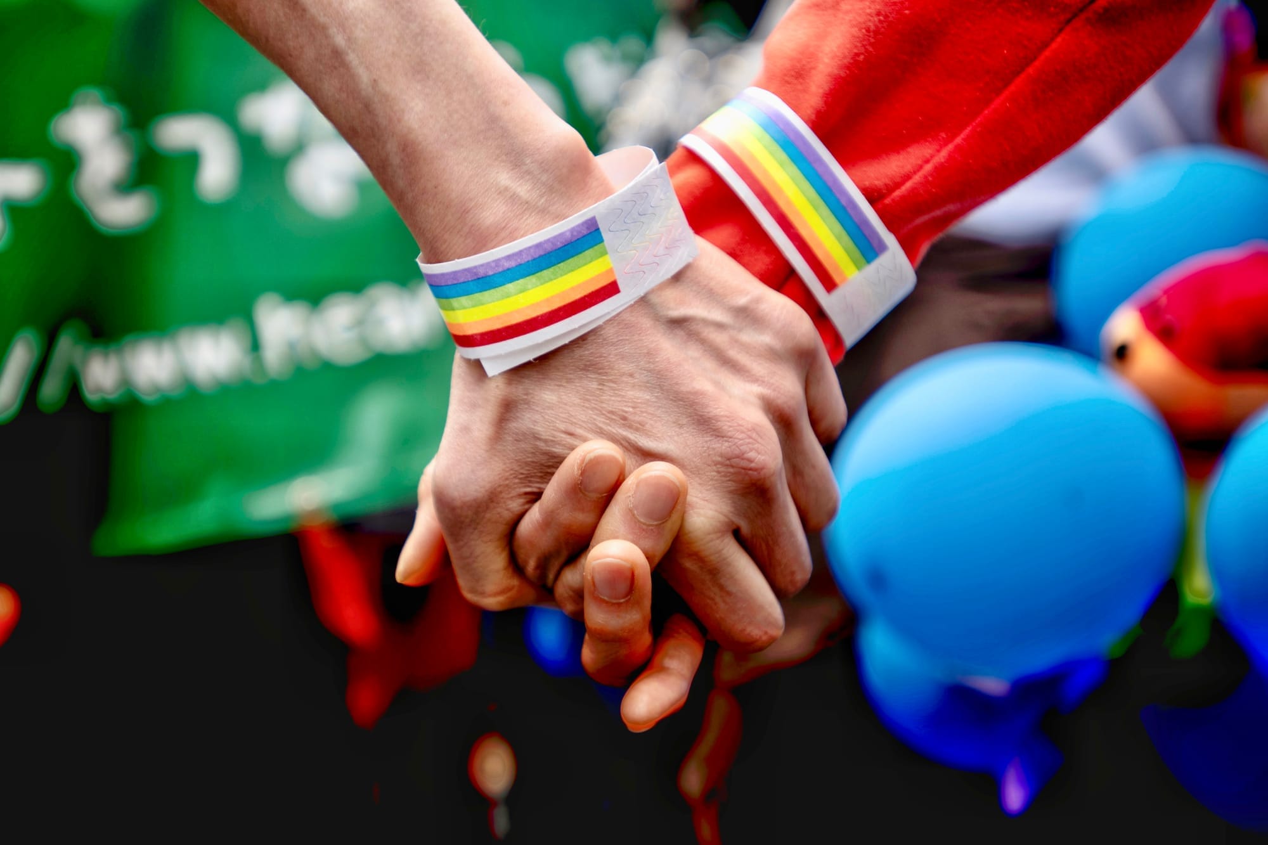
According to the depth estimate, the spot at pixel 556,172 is 11.3 inches from the camera.
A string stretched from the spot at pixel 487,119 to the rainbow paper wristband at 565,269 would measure 1.8 inches.
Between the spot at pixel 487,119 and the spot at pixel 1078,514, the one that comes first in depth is the spot at pixel 487,119.
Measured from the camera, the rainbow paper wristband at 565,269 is 11.0 inches away.
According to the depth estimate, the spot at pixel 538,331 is 11.0 inches from the camera.
